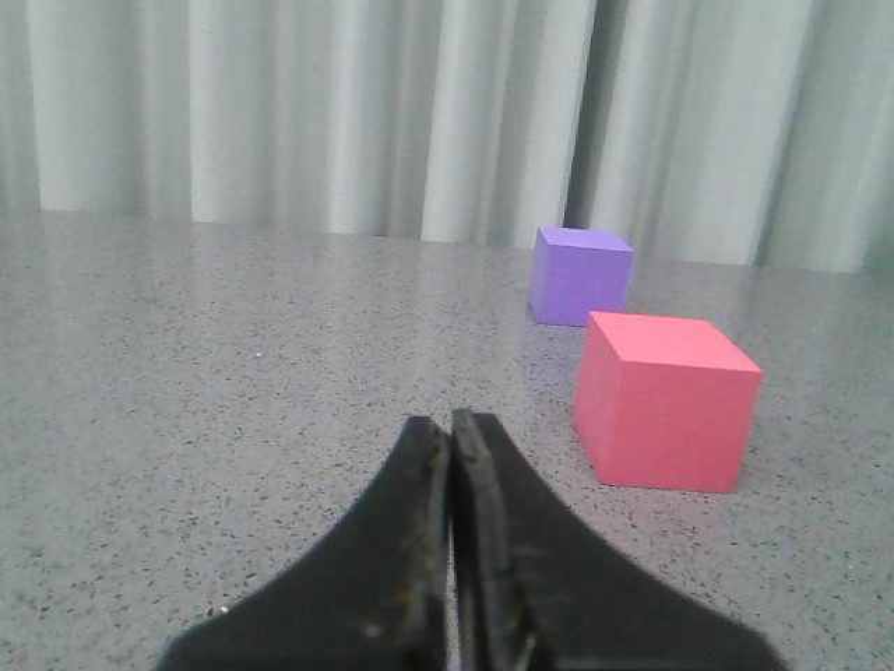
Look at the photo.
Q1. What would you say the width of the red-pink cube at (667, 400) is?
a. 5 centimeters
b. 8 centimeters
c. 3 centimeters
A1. b.

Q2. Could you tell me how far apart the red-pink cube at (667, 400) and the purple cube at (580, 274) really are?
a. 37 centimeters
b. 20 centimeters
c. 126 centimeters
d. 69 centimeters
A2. b.

